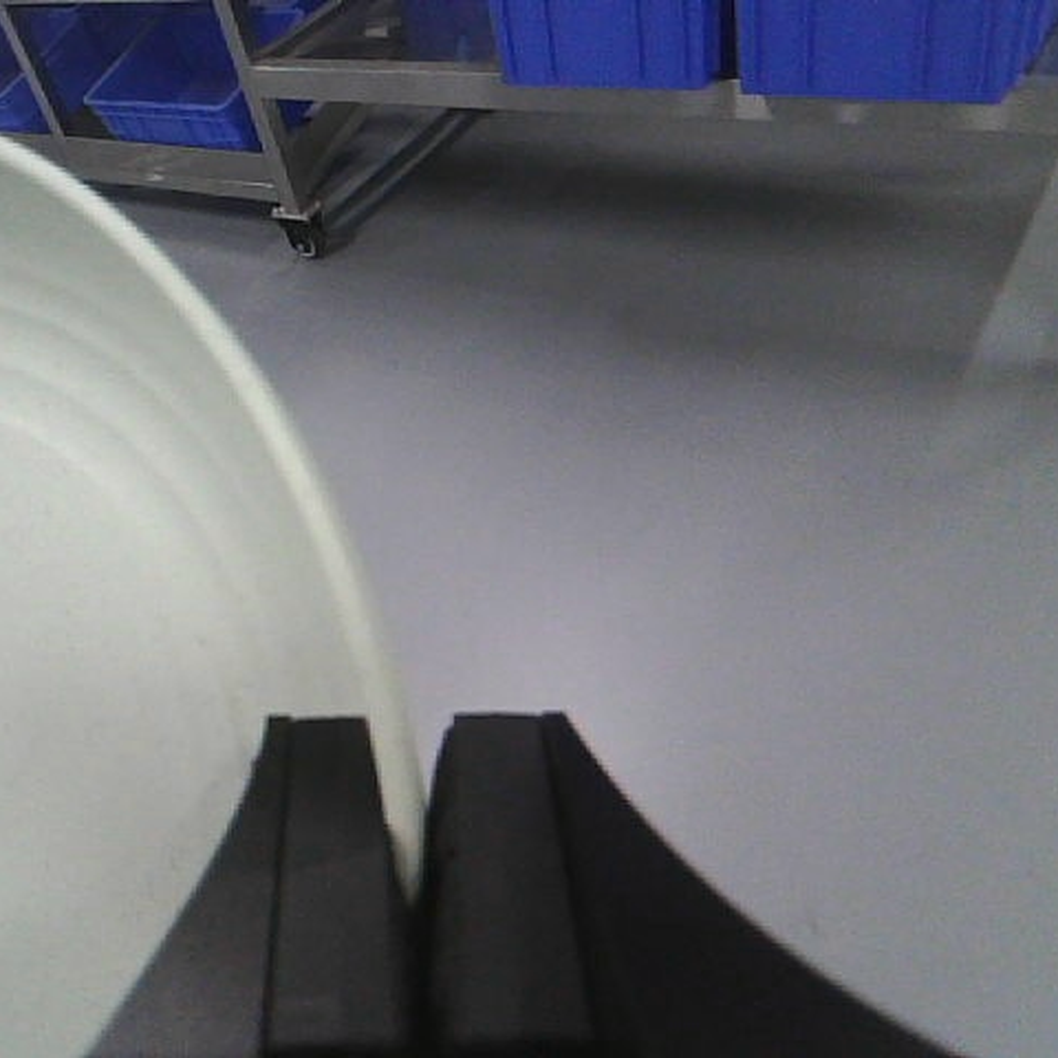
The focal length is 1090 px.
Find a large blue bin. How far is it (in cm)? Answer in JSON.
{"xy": [554, 42], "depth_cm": 150.2}
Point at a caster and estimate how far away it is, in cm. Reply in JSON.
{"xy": [303, 232], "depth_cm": 212.9}
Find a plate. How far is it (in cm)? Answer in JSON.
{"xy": [34, 560], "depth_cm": 17.4}
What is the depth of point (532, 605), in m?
1.38
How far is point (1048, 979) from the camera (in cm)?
94.3
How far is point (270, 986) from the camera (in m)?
0.08
